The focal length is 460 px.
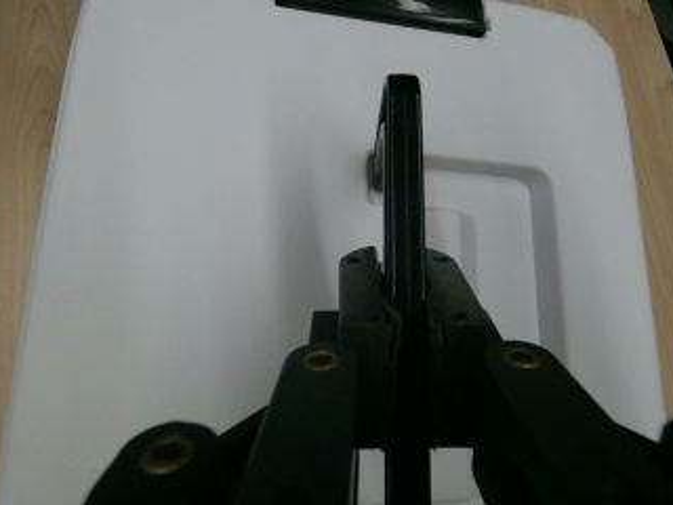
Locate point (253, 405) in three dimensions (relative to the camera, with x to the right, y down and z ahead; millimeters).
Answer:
(-29, 53, 161)

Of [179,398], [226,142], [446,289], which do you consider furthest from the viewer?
[226,142]

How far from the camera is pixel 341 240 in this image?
18.1 cm

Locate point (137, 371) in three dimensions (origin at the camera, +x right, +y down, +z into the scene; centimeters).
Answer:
(-6.5, 3.9, 15.2)

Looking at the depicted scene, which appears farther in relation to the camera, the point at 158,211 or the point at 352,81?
the point at 352,81

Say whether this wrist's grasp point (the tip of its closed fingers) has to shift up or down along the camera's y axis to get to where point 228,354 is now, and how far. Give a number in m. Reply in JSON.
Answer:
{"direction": "down", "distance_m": 0.030}

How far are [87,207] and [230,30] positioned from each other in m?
0.09

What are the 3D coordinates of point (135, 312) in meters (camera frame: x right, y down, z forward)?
(-0.068, 0.020, 0.159)

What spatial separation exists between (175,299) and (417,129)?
11.0cm

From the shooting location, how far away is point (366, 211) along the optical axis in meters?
0.18

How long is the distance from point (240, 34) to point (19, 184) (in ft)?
0.58

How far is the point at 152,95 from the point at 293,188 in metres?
0.06

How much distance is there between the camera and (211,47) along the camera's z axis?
18.6 centimetres

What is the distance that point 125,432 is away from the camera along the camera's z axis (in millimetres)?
143

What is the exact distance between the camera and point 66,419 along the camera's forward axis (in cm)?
13.9

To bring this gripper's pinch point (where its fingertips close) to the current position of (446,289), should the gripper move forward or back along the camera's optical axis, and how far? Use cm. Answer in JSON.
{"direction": "back", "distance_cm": 2.5}

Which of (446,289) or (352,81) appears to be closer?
(446,289)

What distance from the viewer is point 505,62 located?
210 mm

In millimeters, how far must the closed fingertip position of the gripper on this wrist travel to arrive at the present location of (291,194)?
81

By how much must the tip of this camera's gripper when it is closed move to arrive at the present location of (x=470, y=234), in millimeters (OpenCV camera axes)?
(45, -14, 88)

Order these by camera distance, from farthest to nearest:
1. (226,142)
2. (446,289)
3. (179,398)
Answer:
1. (226,142)
2. (179,398)
3. (446,289)

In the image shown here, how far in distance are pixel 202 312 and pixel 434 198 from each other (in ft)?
0.35

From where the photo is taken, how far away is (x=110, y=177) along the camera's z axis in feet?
0.55

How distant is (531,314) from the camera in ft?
0.65

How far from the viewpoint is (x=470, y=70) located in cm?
20.6

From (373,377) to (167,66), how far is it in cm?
15.7

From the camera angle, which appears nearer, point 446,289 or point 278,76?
point 446,289
